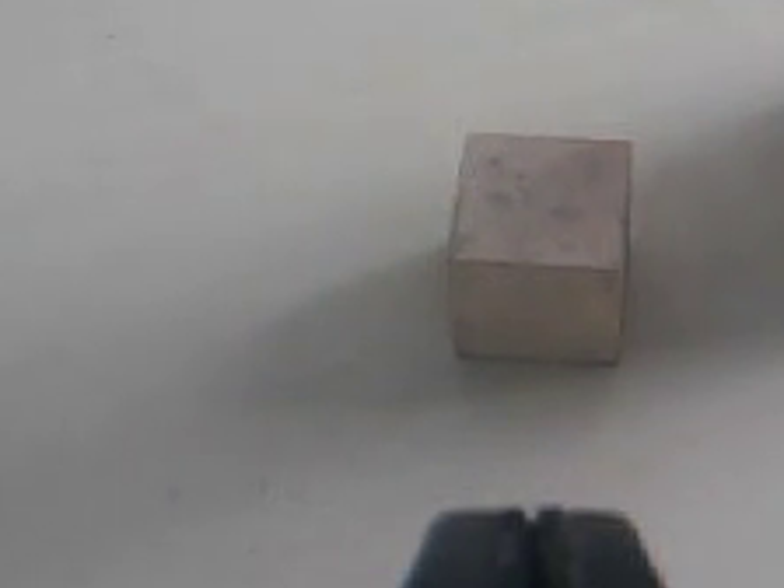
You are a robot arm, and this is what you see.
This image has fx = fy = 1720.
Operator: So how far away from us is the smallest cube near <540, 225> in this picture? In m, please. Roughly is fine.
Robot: 0.39 m, roughly.
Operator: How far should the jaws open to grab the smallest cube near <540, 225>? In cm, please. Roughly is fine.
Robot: I'd estimate 4 cm.
